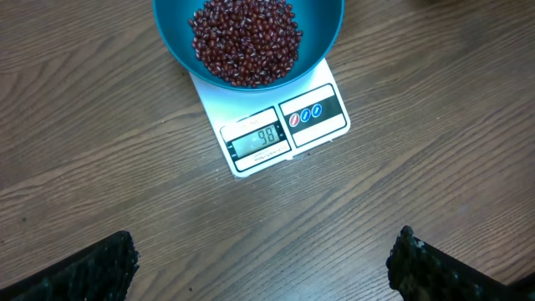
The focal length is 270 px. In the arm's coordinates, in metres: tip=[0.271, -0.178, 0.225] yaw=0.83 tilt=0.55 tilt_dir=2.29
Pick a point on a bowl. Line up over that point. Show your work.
Bowl: pixel (329, 20)
Where the gripper would land: (254, 196)
Offset right in the image ≈ 0.069 m
Offset up in the image ≈ 0.175 m
Image right, in the arm's axes = (cos(yaw), sin(yaw)) = (cos(0.83), sin(0.83)) = (0.675, 0.738)
Image up, in the arm's axes = (-sin(yaw), cos(yaw)) = (-0.738, 0.675)
Move = offset right × image right + offset up × image up = 0.069 × (0.675, 0.738) + 0.175 × (-0.738, 0.675) = (-0.083, 0.169) m
Goal = tip + move = (0.271, -0.178) + (-0.083, 0.169) = (0.188, -0.009) m
Distance to move = √((-0.083)² + 0.169²) = 0.188 m
Already lined up (within 0.02 m)? 0.188 ≥ 0.02, so no
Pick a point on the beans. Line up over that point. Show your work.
Beans: pixel (243, 42)
Where the gripper would land: (254, 196)
Offset right in the image ≈ -0.015 m
Offset up in the image ≈ 0.163 m
Image right, in the arm's axes = (cos(yaw), sin(yaw)) = (cos(0.83), sin(0.83)) = (0.675, 0.738)
Image up, in the arm's axes = (-sin(yaw), cos(yaw)) = (-0.738, 0.675)
Move = offset right × image right + offset up × image up = -0.015 × (0.675, 0.738) + 0.163 × (-0.738, 0.675) = (-0.130, 0.099) m
Goal = tip + move = (0.271, -0.178) + (-0.130, 0.099) = (0.141, -0.079) m
Distance to move = √((-0.130)² + 0.099²) = 0.163 m
Already lined up (within 0.02 m)? 0.163 ≥ 0.02, so no
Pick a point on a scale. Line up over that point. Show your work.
Scale: pixel (284, 130)
Where the gripper would land: (254, 196)
Offset right in the image ≈ 0.034 m
Offset up in the image ≈ 0.078 m
Image right, in the arm's axes = (cos(yaw), sin(yaw)) = (cos(0.83), sin(0.83)) = (0.675, 0.738)
Image up, in the arm's axes = (-sin(yaw), cos(yaw)) = (-0.738, 0.675)
Move = offset right × image right + offset up × image up = 0.034 × (0.675, 0.738) + 0.078 × (-0.738, 0.675) = (-0.035, 0.078) m
Goal = tip + move = (0.271, -0.178) + (-0.035, 0.078) = (0.236, -0.100) m
Distance to move = √((-0.035)² + 0.078²) = 0.085 m
Already lined up (within 0.02 m)? 0.085 ≥ 0.02, so no
